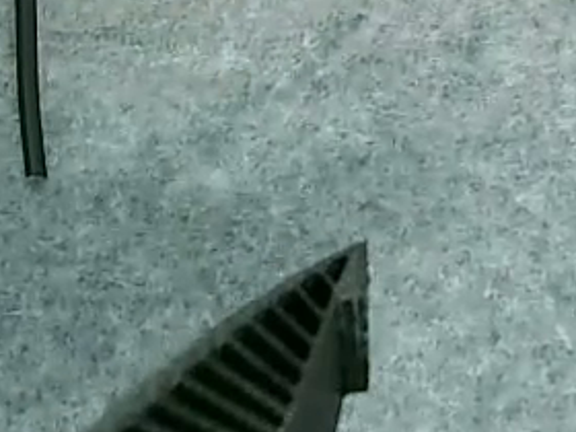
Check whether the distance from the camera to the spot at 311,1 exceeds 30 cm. No
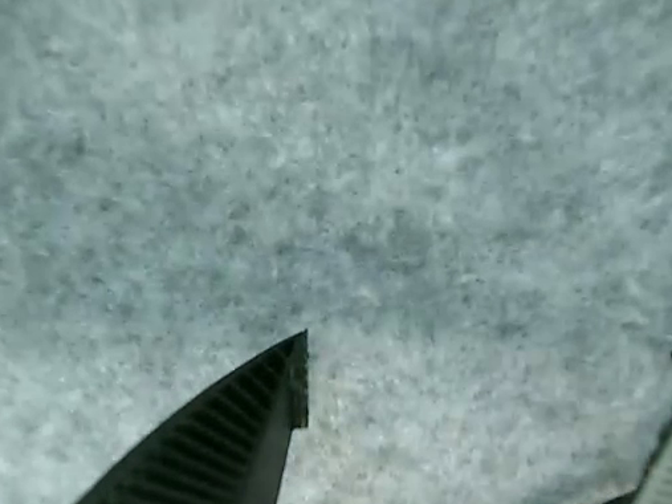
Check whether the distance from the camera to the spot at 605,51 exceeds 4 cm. Yes
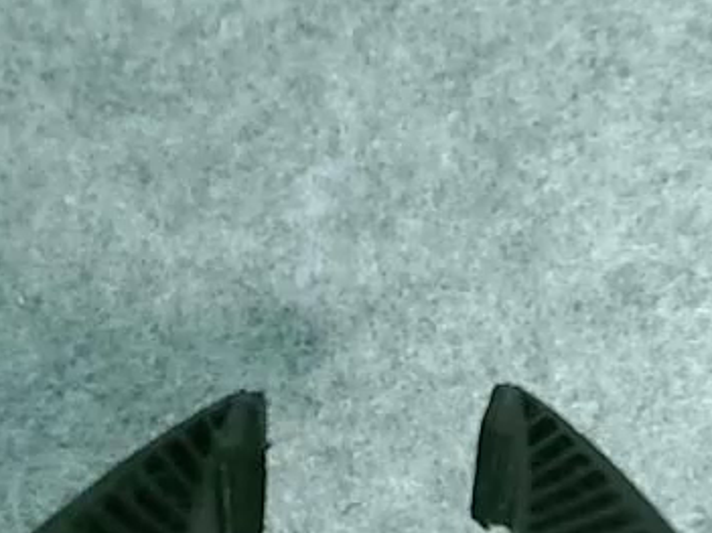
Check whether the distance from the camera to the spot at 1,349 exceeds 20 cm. No
